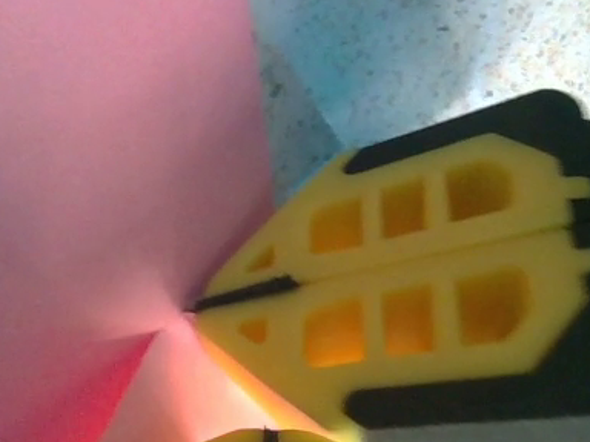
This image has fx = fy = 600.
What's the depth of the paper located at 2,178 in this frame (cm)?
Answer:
7.8 cm
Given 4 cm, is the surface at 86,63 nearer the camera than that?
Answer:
Nope
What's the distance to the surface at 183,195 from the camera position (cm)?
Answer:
10.3 cm
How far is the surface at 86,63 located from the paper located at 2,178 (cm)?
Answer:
2.0 cm
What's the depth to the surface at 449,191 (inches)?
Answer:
3.9 in
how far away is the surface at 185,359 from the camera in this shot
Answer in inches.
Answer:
4.4 in
